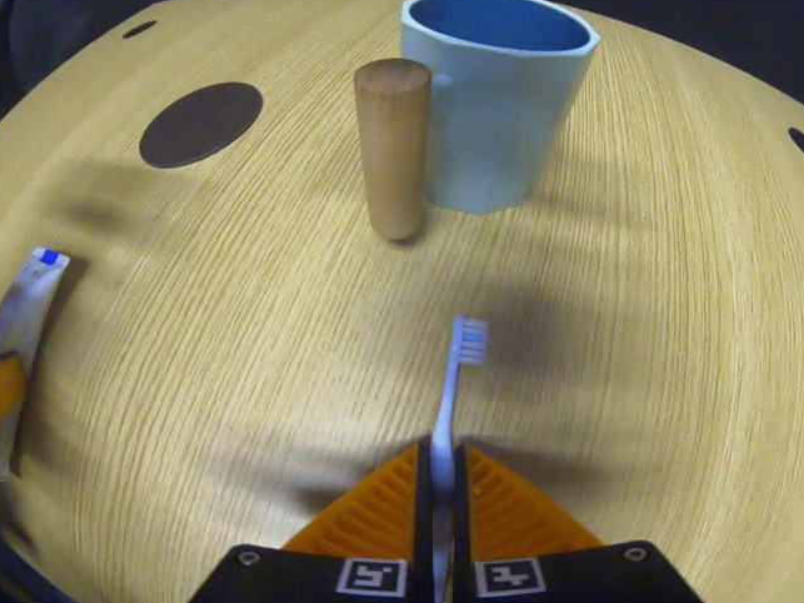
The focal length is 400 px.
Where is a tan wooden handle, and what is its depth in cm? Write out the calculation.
Pixel: (391, 146)
Edges: (360, 150), (427, 150)
Span in pixels = 427 − 360 = 67 px
Physical span ≈ 2.1 cm
Distance = focal length × physical span ÷ span in pixels = 400 × 2.1 ÷ 67 = 12.5 cm
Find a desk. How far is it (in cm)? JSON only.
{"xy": [695, 322], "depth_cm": 17.1}
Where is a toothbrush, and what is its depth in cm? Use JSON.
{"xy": [445, 454], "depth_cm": 13.4}
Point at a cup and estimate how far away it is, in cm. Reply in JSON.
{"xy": [495, 103], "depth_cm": 13.1}
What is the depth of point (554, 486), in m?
0.136
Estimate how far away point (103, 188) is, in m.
0.190
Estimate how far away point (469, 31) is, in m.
0.159
